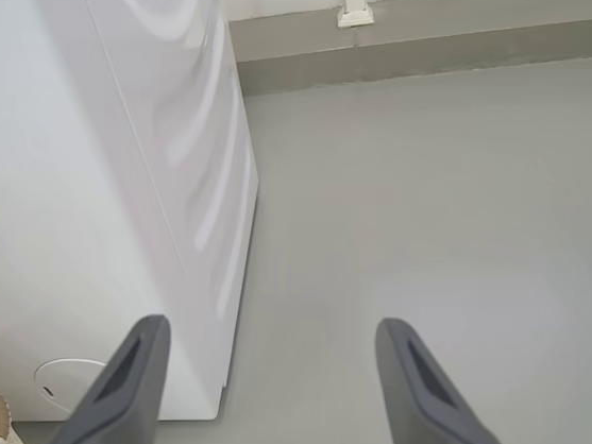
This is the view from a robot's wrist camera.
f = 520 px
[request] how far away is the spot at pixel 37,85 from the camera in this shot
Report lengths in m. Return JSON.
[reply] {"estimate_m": 0.267}
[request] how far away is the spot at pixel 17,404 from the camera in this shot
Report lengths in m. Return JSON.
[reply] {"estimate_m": 0.479}
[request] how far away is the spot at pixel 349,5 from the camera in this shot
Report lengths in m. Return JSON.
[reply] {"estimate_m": 0.997}
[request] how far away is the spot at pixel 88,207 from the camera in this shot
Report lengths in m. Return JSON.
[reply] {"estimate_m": 0.318}
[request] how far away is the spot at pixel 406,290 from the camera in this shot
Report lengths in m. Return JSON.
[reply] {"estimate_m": 0.590}
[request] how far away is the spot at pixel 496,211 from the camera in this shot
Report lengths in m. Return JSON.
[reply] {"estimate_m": 0.668}
